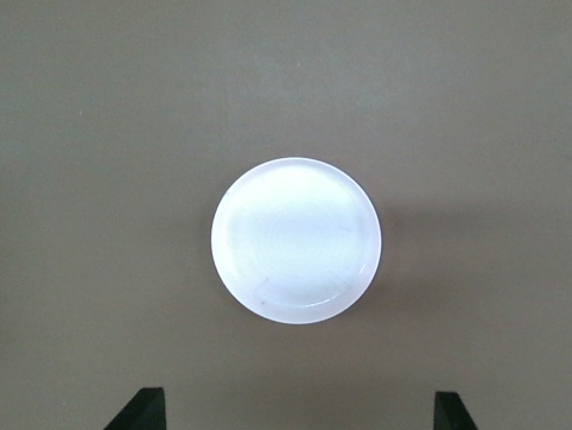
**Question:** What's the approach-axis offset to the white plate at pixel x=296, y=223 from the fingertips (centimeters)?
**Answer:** ~35.5 centimeters

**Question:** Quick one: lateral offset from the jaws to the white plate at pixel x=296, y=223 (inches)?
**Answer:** 1.1 inches to the left

